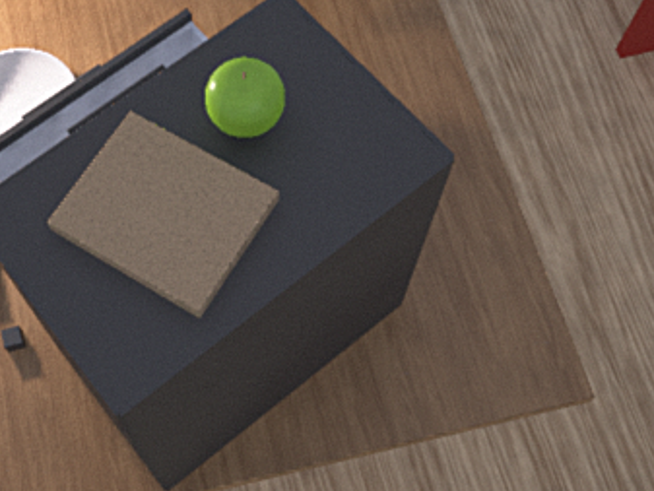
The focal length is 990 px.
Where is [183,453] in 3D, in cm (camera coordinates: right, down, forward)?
(-17.8, 25.6, 121.0)

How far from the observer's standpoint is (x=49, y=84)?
1.543 m

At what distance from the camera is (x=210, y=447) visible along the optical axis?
4.249 ft

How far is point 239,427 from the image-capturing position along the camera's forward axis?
1.328m

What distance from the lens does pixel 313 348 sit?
1.262m

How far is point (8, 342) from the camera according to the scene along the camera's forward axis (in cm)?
136.6

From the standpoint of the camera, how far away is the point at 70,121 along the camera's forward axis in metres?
1.337

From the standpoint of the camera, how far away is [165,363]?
0.931m

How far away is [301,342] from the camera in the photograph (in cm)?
119.2

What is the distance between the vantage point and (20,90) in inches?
60.94
